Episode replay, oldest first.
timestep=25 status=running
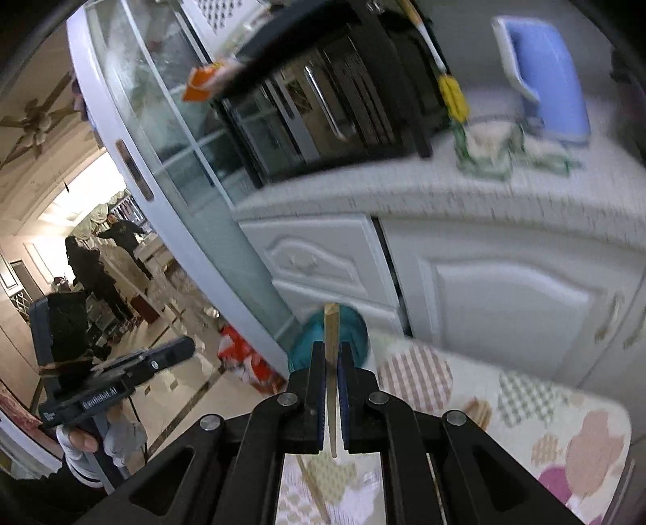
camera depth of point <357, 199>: 35.8 cm
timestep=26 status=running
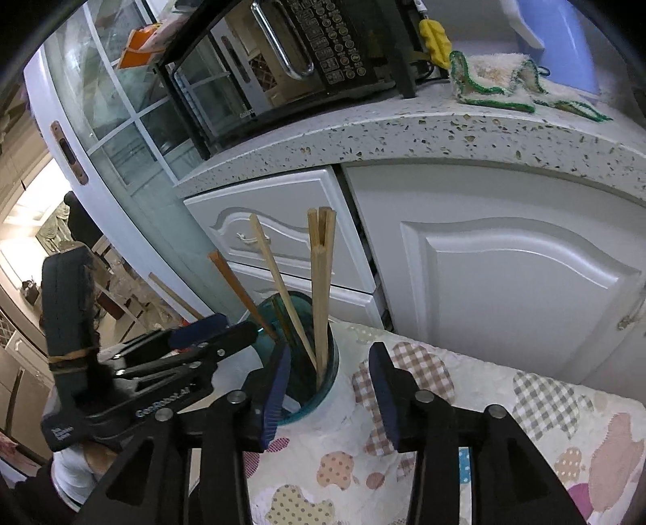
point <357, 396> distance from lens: 28.9 cm
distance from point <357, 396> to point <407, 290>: 18.3 cm
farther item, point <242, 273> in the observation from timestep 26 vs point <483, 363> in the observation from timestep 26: point <242, 273> in the observation from timestep 26
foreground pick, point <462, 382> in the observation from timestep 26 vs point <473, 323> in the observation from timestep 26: point <462, 382> in the observation from timestep 26
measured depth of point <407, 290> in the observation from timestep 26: 38.0 cm
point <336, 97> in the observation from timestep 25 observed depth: 33.9 cm
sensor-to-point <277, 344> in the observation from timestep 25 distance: 92.0 cm
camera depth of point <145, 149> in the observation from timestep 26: 44.6 cm
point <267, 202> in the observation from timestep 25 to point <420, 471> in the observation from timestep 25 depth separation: 48.4 cm
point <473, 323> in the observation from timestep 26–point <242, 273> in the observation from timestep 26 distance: 53.5 cm
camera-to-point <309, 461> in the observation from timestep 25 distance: 31.8 cm
